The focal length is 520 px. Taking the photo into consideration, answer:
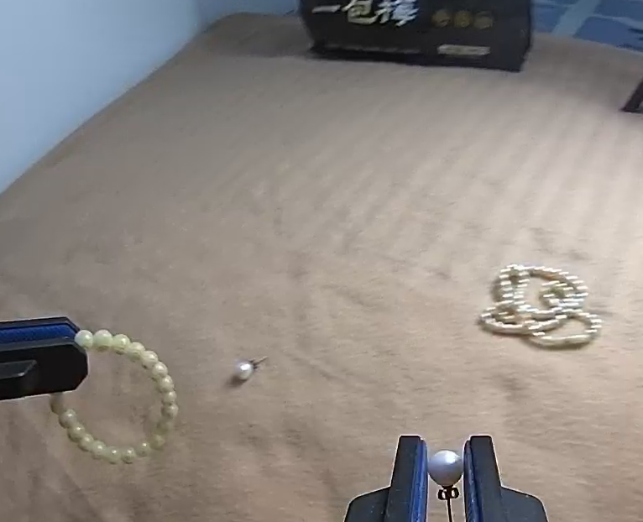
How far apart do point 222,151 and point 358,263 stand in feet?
0.65

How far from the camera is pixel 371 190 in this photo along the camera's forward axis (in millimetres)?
344

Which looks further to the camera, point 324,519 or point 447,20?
point 447,20

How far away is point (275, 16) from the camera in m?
0.67

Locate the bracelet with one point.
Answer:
(133, 394)

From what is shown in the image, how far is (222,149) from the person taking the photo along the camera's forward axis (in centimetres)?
43.5

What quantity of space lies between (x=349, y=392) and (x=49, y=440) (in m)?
0.18

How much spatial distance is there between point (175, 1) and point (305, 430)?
63.9 centimetres

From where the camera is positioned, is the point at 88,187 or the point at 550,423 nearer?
the point at 550,423

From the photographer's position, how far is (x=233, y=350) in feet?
0.89

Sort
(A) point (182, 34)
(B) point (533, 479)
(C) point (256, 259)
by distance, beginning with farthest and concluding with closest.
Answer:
(A) point (182, 34)
(C) point (256, 259)
(B) point (533, 479)

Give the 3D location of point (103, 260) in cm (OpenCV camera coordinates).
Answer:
(-16.4, -0.4, 36.3)

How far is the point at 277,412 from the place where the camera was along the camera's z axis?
236 mm

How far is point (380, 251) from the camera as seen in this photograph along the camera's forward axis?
29.8 cm

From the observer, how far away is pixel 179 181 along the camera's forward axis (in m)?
0.41

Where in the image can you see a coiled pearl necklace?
[541,315]

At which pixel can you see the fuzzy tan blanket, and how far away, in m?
(330, 231), 0.322 m

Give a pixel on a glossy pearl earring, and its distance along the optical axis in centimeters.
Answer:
(445, 467), 11.3 centimeters

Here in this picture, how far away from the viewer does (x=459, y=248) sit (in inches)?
11.24

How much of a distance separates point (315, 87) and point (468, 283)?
301 mm

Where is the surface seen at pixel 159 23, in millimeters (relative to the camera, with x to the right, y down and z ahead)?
(-236, -325, 636)

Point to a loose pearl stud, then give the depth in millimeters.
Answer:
[243, 371], 253 millimeters
